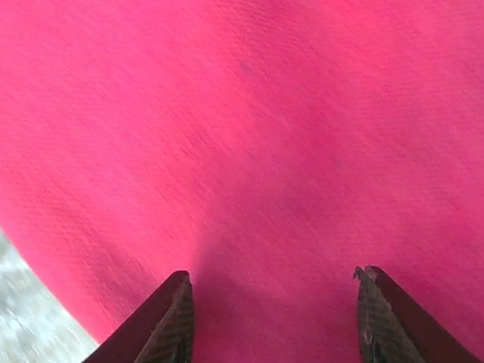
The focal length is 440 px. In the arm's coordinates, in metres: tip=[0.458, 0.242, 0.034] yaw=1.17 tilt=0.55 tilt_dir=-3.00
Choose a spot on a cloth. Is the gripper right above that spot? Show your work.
Cloth: pixel (268, 79)
Going straight down, the gripper lands at: (287, 280)
Gap right in the image ≈ -0.004 m
Gap up in the image ≈ 0.048 m
Image right, in the arm's axes = (cos(yaw), sin(yaw)) = (cos(1.17), sin(1.17)) = (0.390, 0.921)
Image up, in the arm's axes = (-sin(yaw), cos(yaw)) = (-0.921, 0.390)
Move = gap right × image right + gap up × image up = -0.004 × (0.390, 0.921) + 0.048 × (-0.921, 0.390) = (-0.046, 0.015) m
Goal = tip + move = (0.458, 0.242) + (-0.046, 0.015) = (0.412, 0.257) m
Length of the move = √((-0.046)² + 0.015²) = 0.048 m
Lined up (within 0.02 m)? 0.048 ≥ 0.02, so no
